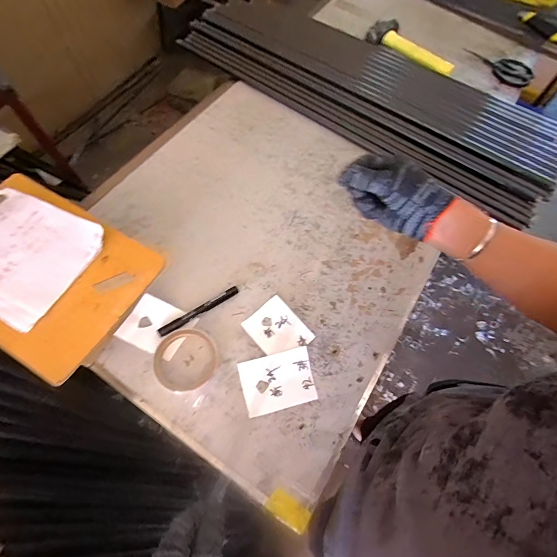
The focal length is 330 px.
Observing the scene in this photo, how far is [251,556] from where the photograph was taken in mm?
988

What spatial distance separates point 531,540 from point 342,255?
0.452 meters

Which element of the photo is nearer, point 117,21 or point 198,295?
point 198,295

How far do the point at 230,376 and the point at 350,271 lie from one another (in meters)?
0.270

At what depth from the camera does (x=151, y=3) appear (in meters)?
1.635

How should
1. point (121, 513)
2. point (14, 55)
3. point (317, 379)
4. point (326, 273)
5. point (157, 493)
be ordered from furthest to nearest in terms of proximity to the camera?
point (14, 55)
point (157, 493)
point (121, 513)
point (326, 273)
point (317, 379)

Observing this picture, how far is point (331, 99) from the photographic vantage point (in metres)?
0.744

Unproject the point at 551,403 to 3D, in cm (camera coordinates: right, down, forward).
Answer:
(17.7, 8.1, 21.3)

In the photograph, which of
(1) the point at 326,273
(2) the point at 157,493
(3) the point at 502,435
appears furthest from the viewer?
(2) the point at 157,493

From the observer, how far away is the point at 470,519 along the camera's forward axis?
0.683 ft

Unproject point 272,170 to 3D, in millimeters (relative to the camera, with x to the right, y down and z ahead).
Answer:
(-12, -220, 665)

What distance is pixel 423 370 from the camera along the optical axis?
1322 mm

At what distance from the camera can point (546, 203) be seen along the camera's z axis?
639 mm

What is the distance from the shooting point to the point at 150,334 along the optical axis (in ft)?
1.658

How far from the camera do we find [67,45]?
1.589 metres

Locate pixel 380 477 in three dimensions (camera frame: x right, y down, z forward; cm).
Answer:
(10.2, 19.8, 32.7)

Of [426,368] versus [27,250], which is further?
[426,368]

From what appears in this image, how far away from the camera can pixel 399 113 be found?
27.79 inches

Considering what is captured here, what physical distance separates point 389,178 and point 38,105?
2065 mm

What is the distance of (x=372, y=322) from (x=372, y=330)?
0.045 feet

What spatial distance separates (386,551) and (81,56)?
86.82 inches

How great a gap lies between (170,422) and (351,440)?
0.979m
